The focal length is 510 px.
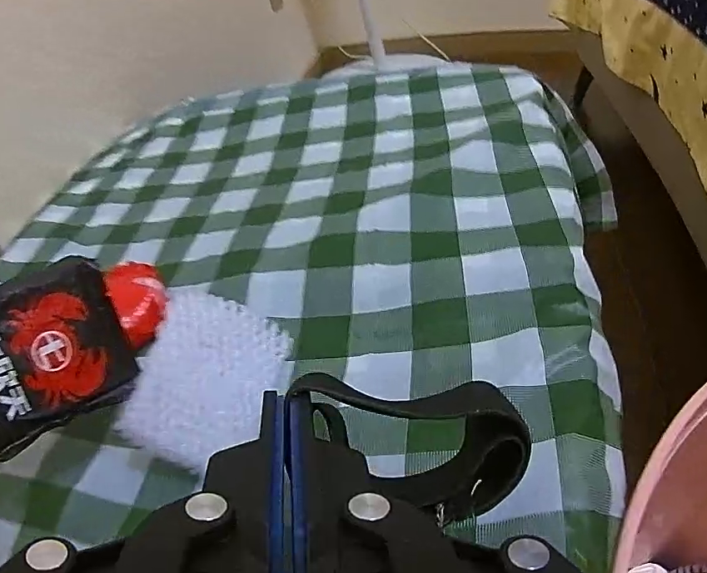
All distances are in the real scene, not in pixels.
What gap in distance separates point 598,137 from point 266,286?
38.68 inches

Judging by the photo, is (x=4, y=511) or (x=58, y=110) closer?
(x=4, y=511)

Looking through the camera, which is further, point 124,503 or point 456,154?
point 456,154

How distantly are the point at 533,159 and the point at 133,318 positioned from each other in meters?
0.27

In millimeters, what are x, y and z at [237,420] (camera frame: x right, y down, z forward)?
(-49, 58, 213)

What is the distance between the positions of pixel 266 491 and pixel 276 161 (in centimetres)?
36.1

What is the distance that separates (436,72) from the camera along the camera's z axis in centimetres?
45.1

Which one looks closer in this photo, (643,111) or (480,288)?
(480,288)

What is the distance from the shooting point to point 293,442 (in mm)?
103

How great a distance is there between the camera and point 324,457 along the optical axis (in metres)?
0.10

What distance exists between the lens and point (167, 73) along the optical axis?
690mm

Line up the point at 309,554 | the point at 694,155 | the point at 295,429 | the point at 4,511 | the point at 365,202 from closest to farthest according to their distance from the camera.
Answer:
the point at 309,554, the point at 295,429, the point at 4,511, the point at 365,202, the point at 694,155

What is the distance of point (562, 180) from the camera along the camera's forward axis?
0.31m

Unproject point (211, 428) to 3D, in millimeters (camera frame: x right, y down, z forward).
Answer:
(-60, 62, 209)

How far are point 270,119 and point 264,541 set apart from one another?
1.457ft

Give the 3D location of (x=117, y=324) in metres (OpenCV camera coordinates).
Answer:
(-0.101, 0.017, 0.203)

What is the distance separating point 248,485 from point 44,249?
0.36 metres

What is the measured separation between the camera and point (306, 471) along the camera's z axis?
92 mm

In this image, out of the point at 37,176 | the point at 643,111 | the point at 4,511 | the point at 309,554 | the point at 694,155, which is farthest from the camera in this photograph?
the point at 643,111

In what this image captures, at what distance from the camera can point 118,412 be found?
235 millimetres

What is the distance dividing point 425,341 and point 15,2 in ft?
1.70

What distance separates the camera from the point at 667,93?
0.54 metres

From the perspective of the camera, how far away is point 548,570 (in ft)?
0.21
